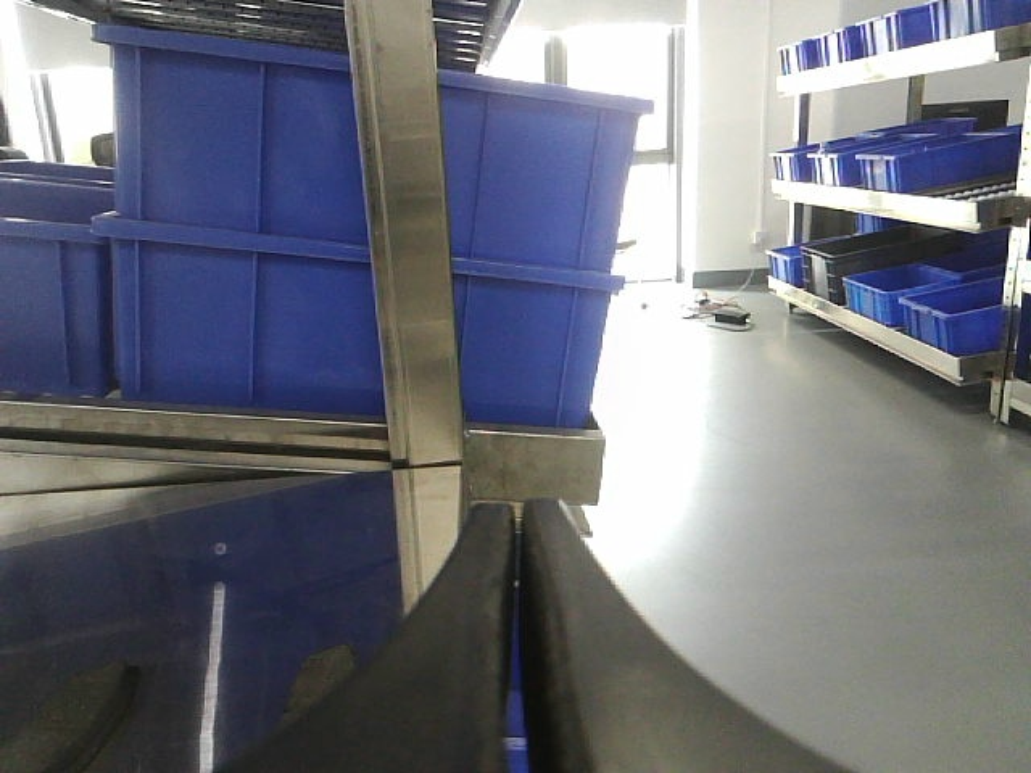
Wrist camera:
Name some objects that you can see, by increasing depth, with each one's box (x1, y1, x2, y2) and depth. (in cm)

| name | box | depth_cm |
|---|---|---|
| metal storage rack | [0, 0, 604, 607] | 67.2 |
| large blue plastic bin | [95, 26, 651, 271] | 67.6 |
| large blue plastic bin | [93, 214, 622, 427] | 72.1 |
| large blue plastic bin | [0, 177, 113, 396] | 74.0 |
| blue plastic tray | [899, 279, 1005, 356] | 318.2 |

